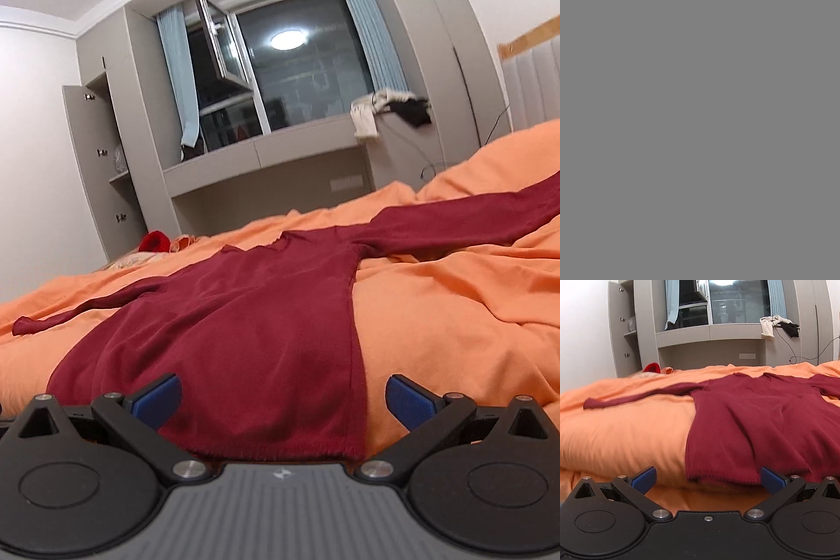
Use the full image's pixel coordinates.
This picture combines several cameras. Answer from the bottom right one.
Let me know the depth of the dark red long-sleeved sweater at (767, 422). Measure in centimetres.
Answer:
Depth: 21.4cm.
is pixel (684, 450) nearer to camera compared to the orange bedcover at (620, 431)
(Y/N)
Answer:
Y
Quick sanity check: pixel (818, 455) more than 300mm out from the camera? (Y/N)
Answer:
N
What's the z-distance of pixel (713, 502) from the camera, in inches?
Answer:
Roughly 8.9in.
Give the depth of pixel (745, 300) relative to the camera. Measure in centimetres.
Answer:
I'd say 213.0cm.
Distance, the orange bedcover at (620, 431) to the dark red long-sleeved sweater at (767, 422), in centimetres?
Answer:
About 25.3cm, straight-line.
